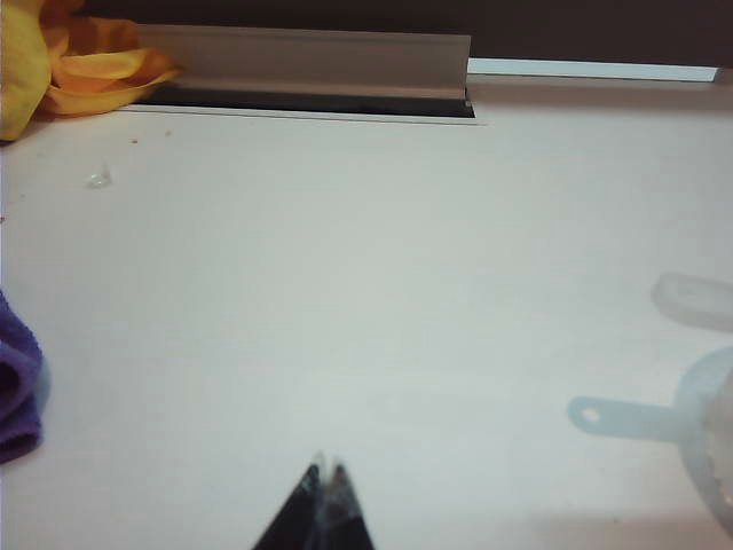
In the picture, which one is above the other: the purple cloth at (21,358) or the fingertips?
the purple cloth at (21,358)
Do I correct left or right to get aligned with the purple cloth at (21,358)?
left
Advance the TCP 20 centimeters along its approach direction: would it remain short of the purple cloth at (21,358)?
nope
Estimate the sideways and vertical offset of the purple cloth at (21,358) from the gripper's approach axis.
left 14.7 centimeters, down 6.2 centimeters
